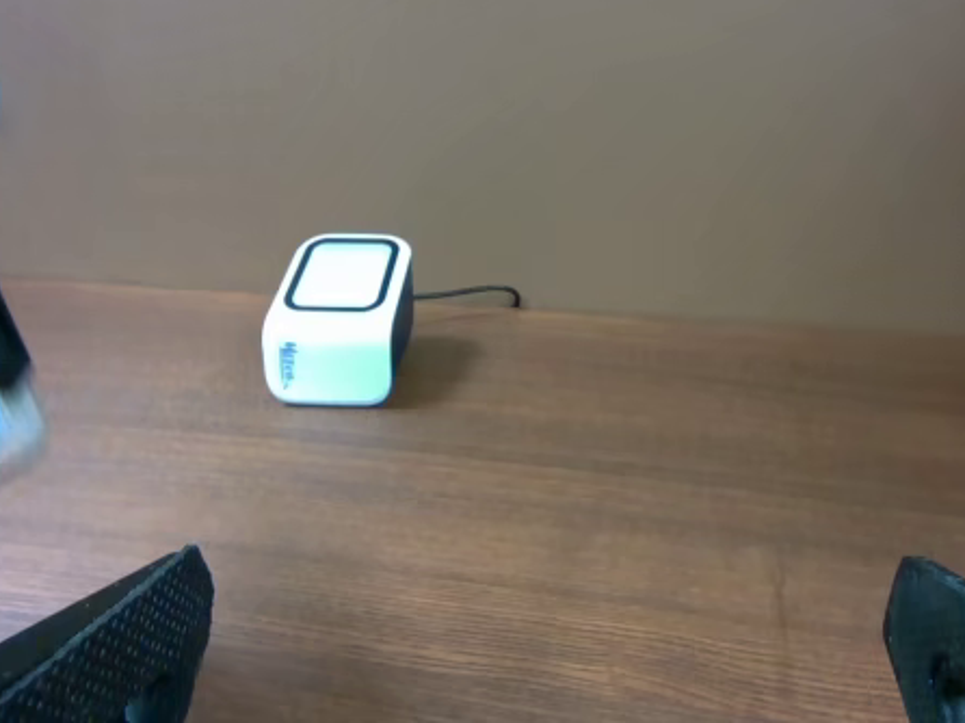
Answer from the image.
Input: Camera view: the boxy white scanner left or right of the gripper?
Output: To bring the tool in line with the boxy white scanner, nudge it left.
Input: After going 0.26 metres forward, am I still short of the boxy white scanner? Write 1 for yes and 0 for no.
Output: 1
